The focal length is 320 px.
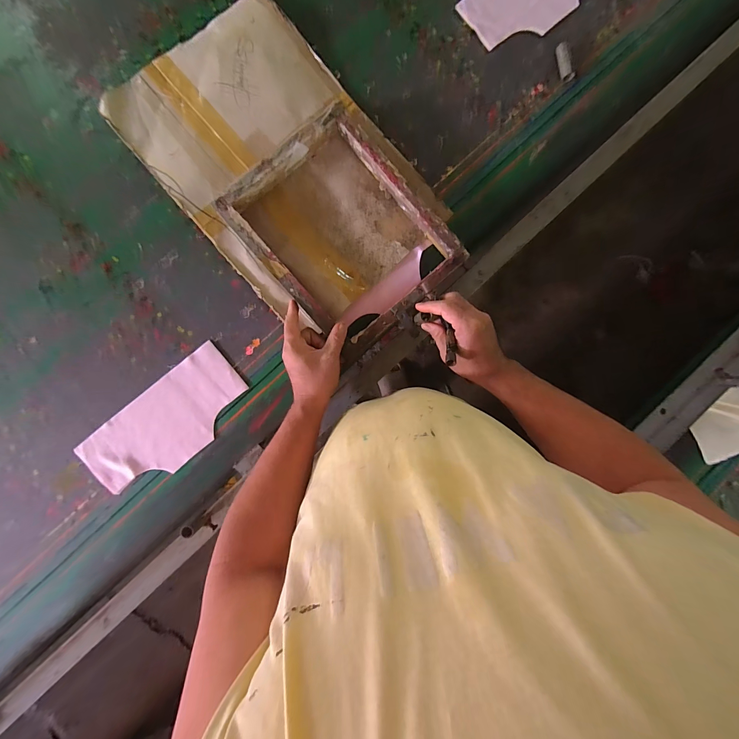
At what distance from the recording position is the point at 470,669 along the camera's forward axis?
0.17 metres

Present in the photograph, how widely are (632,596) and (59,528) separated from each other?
77.3cm

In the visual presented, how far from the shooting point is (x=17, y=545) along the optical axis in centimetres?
54.3

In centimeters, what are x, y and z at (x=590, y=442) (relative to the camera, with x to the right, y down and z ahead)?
(26.5, 8.7, 38.8)

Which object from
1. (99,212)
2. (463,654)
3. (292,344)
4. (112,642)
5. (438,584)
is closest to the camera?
(463,654)

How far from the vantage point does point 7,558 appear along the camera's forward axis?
538mm

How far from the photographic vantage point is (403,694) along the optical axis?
0.571ft

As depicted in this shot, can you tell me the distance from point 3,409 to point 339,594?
663 millimetres

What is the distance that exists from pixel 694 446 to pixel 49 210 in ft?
3.91

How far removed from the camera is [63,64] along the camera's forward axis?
543 mm

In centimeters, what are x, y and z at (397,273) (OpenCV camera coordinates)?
(4.9, -16.8, 56.6)

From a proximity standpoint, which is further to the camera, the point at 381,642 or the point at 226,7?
the point at 226,7

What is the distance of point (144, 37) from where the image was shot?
55.2 cm

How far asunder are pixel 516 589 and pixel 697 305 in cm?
191.8

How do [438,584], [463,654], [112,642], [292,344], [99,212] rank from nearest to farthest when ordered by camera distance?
[463,654]
[438,584]
[292,344]
[99,212]
[112,642]

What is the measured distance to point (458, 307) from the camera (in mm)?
458

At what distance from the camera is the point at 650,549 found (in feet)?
0.67

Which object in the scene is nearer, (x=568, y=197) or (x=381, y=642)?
(x=381, y=642)

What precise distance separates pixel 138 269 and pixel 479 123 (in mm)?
648

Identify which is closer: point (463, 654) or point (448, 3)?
point (463, 654)

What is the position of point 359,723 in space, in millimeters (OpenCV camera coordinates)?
(-5, 188, 172)

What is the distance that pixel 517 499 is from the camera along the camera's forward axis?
25.3 centimetres

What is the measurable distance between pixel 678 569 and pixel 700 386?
21.79 inches
